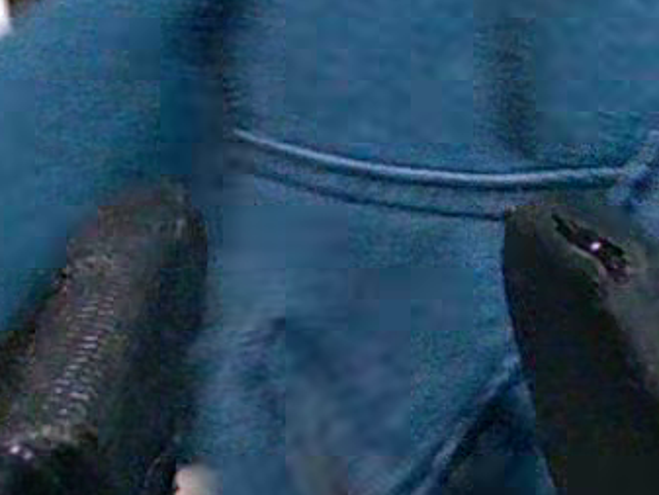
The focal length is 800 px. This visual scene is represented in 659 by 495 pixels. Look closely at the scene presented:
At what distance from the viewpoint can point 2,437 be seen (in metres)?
0.06

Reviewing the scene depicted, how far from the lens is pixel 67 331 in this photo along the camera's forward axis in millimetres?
67

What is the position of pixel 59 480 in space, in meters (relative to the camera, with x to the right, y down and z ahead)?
(-0.020, 0.017, 0.060)

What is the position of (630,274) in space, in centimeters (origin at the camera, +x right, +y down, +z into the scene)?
(2.8, 0.2, 7.6)

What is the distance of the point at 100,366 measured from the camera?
0.212 ft

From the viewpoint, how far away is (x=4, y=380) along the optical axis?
6.4cm

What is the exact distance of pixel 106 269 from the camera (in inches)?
2.90

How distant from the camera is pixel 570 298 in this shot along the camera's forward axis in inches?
3.21

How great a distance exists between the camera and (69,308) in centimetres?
6.9

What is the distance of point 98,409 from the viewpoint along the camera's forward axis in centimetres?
6.2

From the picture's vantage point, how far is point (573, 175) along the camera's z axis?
0.12 metres
